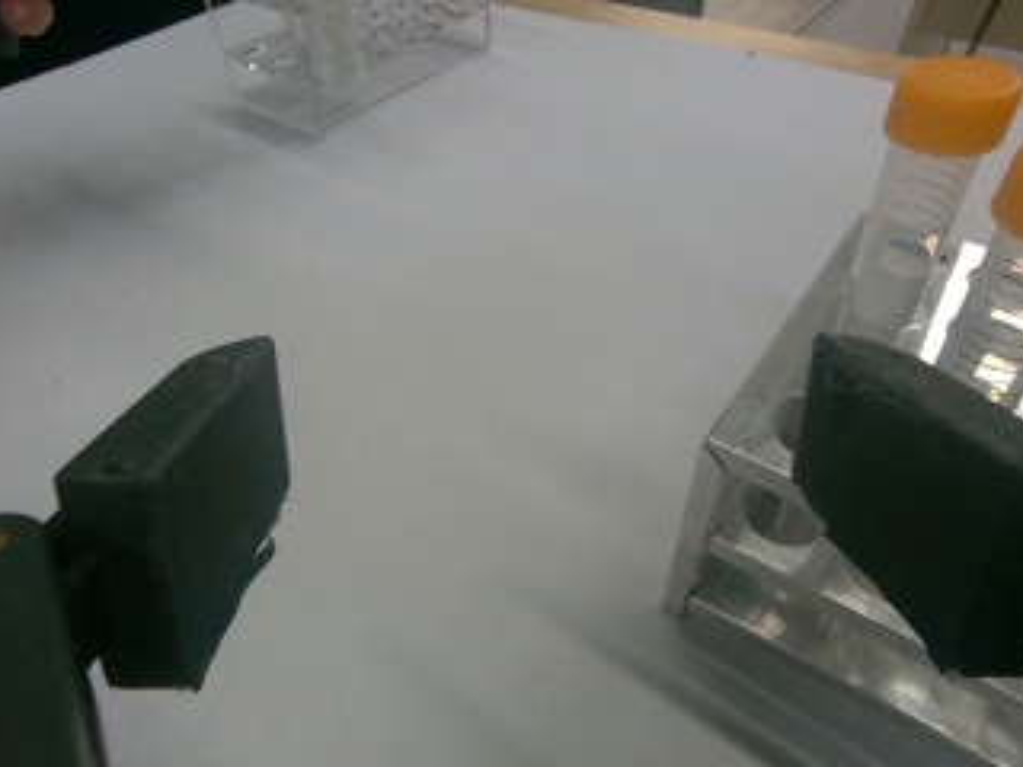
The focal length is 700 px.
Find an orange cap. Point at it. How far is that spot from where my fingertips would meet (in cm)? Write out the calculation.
Where the fingertips would meet: at (546, 423), depth ≈ 11.2 cm
Orange cap: at (957, 97), depth ≈ 12.3 cm
Ahead = object depth - fingertip depth = 12.3 - 11.2 = 1.1 cm
Right of the fingertips ≈ 7.5 cm
Down from the fingertips ≈ -5.8 cm
Straight-line distance = sqrt(ahead^2 + right^2 + down^2) = sqrt(1.1^2 + 7.5^2 + (-5.8)^2) = 9.5 cm
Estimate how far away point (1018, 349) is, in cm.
12.2
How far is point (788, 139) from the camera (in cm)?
37.0
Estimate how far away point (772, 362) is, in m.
0.154
